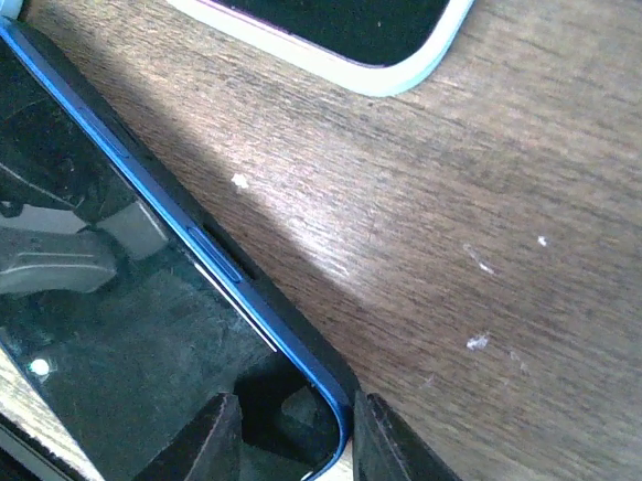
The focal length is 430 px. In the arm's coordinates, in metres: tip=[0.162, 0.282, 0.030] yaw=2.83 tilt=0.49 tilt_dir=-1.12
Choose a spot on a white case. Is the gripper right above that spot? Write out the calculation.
White case: at (377, 82)
Going straight down, the gripper lands at: (296, 419)
Offset right in the image ≈ 0.016 m
Offset up in the image ≈ 0.072 m
Image right, in the arm's axes = (cos(yaw), sin(yaw)) = (cos(2.83), sin(2.83)) = (-0.952, 0.307)
Image up, in the arm's axes = (-sin(yaw), cos(yaw)) = (-0.307, -0.952)
Move = offset right × image right + offset up × image up = 0.016 × (-0.952, 0.307) + 0.072 × (-0.307, -0.952) = (-0.037, -0.064) m
Target = tip + move = (0.162, 0.282) + (-0.037, -0.064) = (0.125, 0.218) m
Distance to move = √((-0.037)² + (-0.064)²) = 0.074 m
Lined up (within 0.02 m)? 0.074 ≥ 0.02, so no
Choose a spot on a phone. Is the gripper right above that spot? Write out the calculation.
Phone: at (126, 303)
Going straight down, the gripper lands at: (296, 419)
Offset right in the image ≈ -0.044 m
Offset up in the image ≈ 0.024 m
Image right, in the arm's axes = (cos(yaw), sin(yaw)) = (cos(2.83), sin(2.83)) = (-0.952, 0.307)
Image up, in the arm's axes = (-sin(yaw), cos(yaw)) = (-0.307, -0.952)
Move = offset right × image right + offset up × image up = -0.044 × (-0.952, 0.307) + 0.024 × (-0.307, -0.952) = (0.035, -0.036) m
Target = tip + move = (0.162, 0.282) + (0.035, -0.036) = (0.197, 0.246) m
Distance to move = √(0.035² + (-0.036)²) = 0.050 m
Lined up (within 0.02 m)? 0.050 ≥ 0.02, so no
